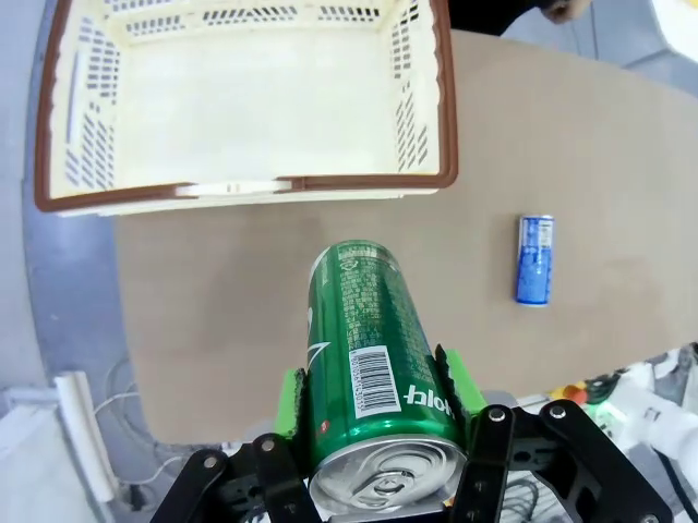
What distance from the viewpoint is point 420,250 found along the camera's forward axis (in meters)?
0.55

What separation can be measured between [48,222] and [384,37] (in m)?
1.52

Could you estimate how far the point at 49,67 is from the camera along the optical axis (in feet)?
0.85

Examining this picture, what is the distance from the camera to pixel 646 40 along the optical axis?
1511 mm

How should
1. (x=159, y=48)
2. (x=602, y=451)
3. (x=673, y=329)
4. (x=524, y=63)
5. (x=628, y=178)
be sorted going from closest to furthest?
(x=602, y=451) < (x=159, y=48) < (x=524, y=63) < (x=628, y=178) < (x=673, y=329)

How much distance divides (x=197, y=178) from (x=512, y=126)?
0.46m

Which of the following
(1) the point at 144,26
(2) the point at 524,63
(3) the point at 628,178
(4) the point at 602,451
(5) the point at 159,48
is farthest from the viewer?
(3) the point at 628,178

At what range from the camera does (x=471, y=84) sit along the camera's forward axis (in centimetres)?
53.0

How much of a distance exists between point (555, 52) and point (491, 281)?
0.41 metres

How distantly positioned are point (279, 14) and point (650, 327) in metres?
0.88

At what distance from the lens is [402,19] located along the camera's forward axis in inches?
15.75

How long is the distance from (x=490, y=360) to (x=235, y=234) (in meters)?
0.43

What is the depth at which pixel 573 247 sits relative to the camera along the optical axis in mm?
594

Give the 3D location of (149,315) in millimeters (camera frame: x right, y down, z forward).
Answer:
(-280, 67, 503)

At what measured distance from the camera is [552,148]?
565mm

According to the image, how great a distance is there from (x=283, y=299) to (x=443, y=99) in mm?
329

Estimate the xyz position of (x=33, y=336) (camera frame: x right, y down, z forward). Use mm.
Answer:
(-1385, 299, 1318)

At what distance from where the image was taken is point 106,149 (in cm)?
41.2

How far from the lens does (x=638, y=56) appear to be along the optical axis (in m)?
1.51

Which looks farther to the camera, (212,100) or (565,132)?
(565,132)

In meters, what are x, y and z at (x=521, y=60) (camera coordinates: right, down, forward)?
(0.276, -0.334, 0.538)

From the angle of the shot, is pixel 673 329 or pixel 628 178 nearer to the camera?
pixel 628 178

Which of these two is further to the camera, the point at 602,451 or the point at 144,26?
the point at 144,26
